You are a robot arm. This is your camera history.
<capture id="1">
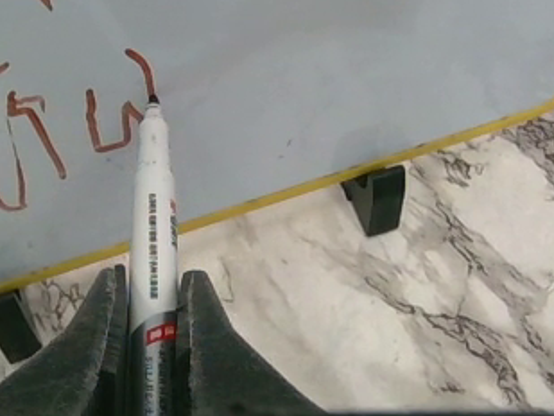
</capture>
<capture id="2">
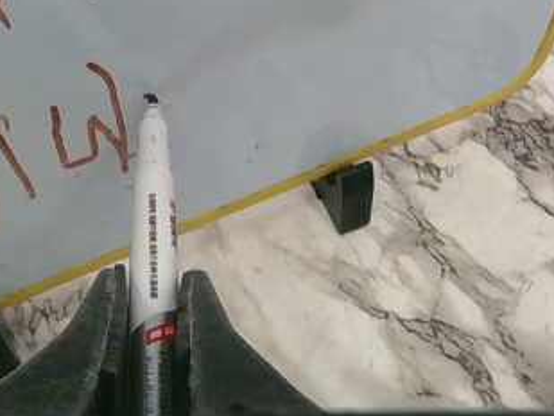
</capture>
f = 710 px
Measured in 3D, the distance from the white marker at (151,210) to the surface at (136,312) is 3.4 cm.
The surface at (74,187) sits 21.0 cm from the camera.
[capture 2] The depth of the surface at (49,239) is 22.3 cm.
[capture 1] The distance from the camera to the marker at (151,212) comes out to 15.2 cm.
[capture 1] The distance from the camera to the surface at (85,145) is 19.7 cm.
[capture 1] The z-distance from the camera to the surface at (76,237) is 22.9 cm.
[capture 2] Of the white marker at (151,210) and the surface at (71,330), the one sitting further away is the white marker at (151,210).
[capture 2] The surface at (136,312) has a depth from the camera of 12.5 cm.
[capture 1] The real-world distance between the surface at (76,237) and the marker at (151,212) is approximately 8.6 cm.
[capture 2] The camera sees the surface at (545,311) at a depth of 27.2 cm.
